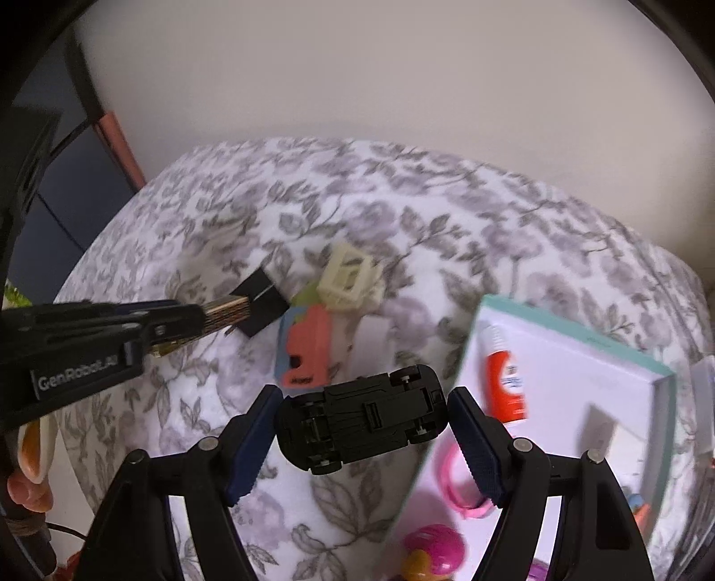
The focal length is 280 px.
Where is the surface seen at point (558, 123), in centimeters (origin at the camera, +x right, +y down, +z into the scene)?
(26.6, -26.0, 23.2)

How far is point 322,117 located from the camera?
408 millimetres

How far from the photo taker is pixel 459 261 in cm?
24.6

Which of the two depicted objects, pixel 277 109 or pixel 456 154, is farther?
pixel 277 109

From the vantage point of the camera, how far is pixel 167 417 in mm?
199

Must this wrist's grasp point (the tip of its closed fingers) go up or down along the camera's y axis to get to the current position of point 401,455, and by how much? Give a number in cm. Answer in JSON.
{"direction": "down", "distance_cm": 6.0}

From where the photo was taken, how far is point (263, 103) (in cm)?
42.5

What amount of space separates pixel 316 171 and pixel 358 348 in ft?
1.016

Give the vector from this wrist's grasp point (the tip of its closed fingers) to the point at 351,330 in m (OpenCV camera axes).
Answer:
(-0.010, -0.023, 0.094)

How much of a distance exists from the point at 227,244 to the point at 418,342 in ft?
0.840

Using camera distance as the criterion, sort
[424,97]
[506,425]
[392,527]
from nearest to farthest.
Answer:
1. [392,527]
2. [506,425]
3. [424,97]

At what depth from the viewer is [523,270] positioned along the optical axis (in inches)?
9.13

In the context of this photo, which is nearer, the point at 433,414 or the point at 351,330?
the point at 433,414

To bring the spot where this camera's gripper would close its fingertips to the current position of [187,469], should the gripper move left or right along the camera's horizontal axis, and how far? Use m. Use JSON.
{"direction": "left", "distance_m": 0.051}

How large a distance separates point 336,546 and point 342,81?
0.583 metres

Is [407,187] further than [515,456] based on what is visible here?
Yes

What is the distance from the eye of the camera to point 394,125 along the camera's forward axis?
14.43 inches

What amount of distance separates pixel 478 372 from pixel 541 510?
0.152 metres

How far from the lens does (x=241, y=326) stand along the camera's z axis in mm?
214

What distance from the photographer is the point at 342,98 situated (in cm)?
36.2

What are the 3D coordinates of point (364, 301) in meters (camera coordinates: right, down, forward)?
(0.002, -0.012, 0.236)

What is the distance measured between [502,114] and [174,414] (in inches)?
20.85

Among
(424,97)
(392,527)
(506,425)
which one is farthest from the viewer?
(424,97)

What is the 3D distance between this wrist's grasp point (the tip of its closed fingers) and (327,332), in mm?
87

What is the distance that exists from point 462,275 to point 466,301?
0.028 meters

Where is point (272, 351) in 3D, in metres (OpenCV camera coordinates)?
(-0.076, 0.031, 0.223)

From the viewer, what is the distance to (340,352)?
215 mm
